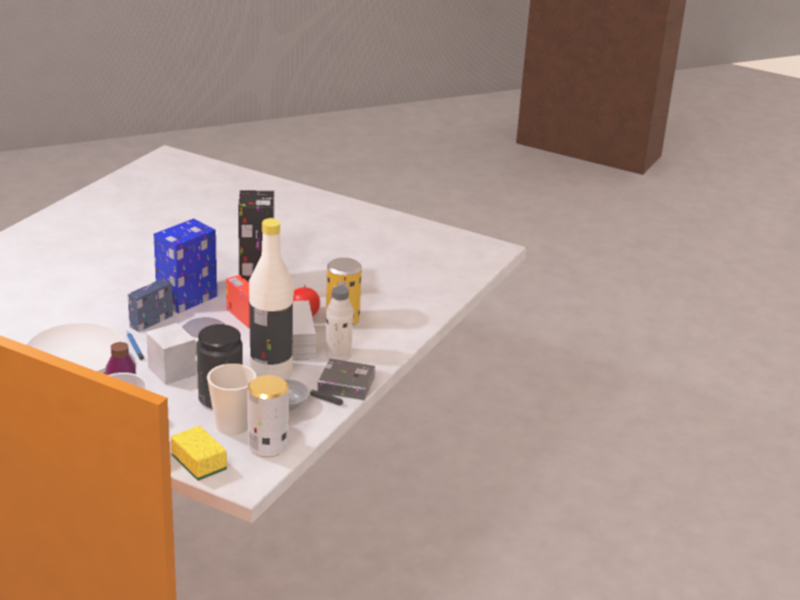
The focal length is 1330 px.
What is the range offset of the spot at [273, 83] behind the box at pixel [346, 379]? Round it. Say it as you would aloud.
three hundred six centimetres

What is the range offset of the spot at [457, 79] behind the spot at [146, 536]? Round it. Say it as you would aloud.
three hundred ninety-two centimetres

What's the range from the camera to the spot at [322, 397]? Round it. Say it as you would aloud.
two hundred thirty-three centimetres

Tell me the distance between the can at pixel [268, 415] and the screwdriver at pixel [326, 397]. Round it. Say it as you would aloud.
twenty-one centimetres

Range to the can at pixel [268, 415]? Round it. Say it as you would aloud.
two hundred fourteen centimetres

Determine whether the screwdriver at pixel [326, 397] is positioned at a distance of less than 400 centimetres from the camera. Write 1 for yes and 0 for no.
1

